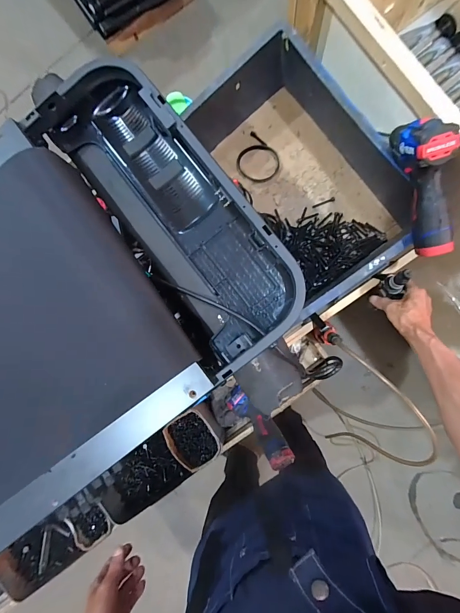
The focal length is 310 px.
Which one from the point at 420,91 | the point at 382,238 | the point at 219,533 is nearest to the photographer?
the point at 420,91

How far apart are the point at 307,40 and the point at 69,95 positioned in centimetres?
46.9

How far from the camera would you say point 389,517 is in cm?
124.2

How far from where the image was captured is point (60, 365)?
807mm

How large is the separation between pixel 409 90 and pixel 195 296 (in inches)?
18.01

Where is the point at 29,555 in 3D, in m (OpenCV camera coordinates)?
(-0.496, 0.615, 0.768)

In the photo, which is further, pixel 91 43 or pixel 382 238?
pixel 91 43

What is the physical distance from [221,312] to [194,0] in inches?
65.84

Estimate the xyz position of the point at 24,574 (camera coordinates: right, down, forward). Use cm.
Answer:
(-50.5, 65.7, 76.3)

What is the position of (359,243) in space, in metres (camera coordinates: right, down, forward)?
(0.297, -0.145, 0.713)

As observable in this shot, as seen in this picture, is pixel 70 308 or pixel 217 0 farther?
pixel 217 0

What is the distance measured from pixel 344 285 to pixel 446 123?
0.280 meters

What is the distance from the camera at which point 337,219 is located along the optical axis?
0.725 meters

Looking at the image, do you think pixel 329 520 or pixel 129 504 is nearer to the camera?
pixel 329 520

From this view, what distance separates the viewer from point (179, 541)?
1355 mm

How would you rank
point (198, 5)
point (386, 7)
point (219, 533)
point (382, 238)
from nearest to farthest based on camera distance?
point (219, 533)
point (382, 238)
point (386, 7)
point (198, 5)

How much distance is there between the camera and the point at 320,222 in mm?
736

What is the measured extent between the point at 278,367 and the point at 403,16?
42.49 inches

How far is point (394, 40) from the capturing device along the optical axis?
1.576 ft

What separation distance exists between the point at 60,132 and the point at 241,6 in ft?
4.915

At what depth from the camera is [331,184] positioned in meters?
0.730

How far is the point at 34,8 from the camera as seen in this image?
143.0 cm

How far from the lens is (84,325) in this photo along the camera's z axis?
2.839ft
